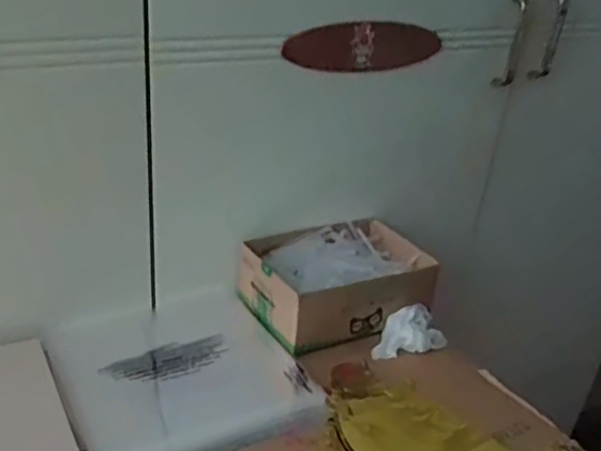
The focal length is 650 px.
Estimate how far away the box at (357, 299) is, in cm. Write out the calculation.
Edges: (245, 305), (439, 264)
Actual span ≈ 21.9 cm
Apparent span = √((439 - 245)² + (305 - 264)²) = 198 px
Distance = focal length · actual span / apparent span = 650 · 21.9 / 198 = 71.9 cm
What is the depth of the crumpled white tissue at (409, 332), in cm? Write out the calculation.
Edges: (371, 355), (446, 338)
Actual span ≈ 8.1 cm
Apparent span = √((446 - 371)² + (355 - 338)²) = 77 px
Distance = focal length · actual span / apparent span = 650 · 8.1 / 77 = 68.4 cm
